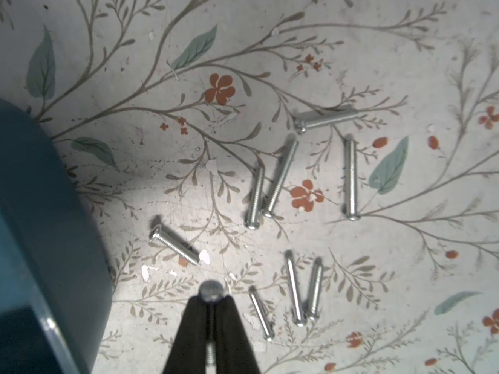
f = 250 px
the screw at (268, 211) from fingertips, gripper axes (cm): right: 3.0, then up: 0.2, then forward: 5.6
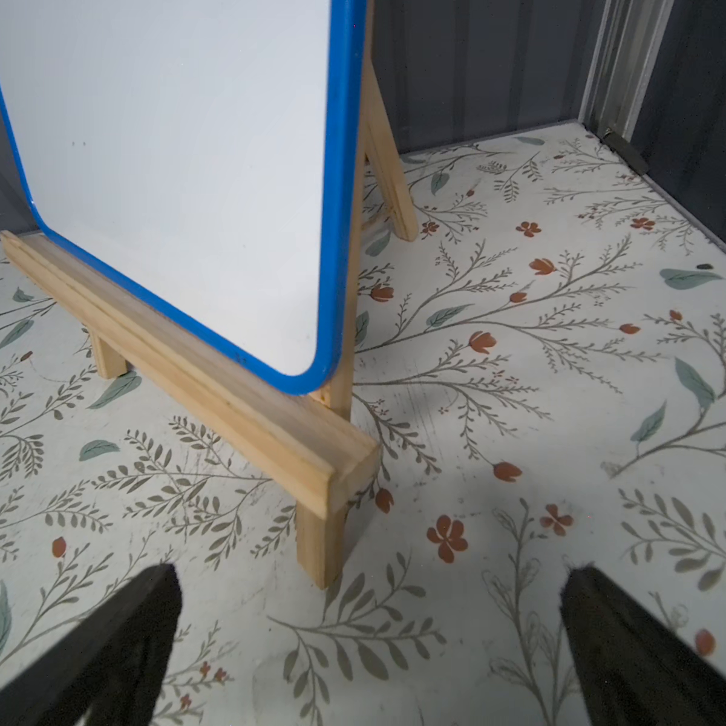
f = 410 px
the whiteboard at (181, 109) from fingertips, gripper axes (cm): left: 5.4, then up: 9.4, then forward: 6.5
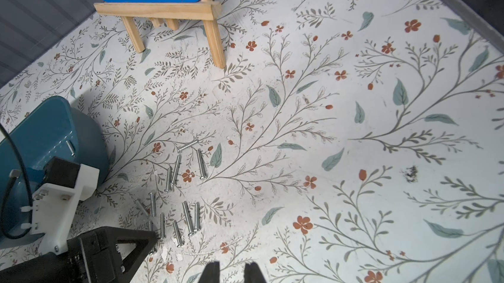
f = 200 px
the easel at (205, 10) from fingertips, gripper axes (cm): left: 3.5, then up: 12.9, then forward: 21.8
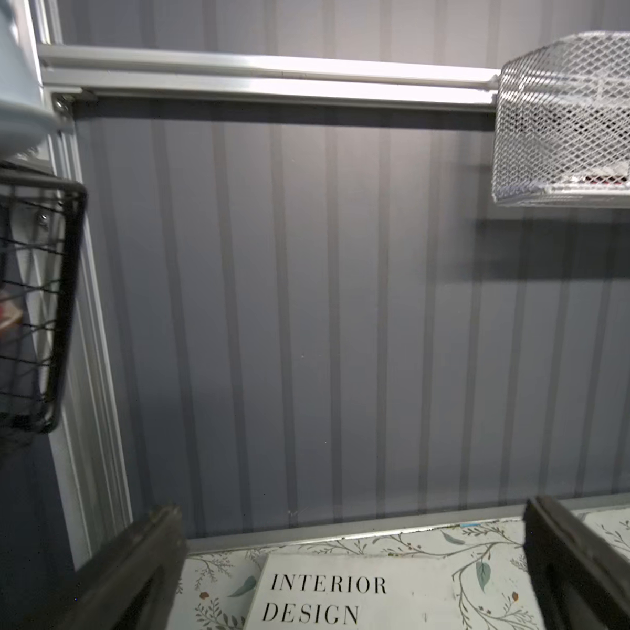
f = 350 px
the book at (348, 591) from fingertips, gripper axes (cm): left: 0.0, then down: 23.6, then forward: 10.2
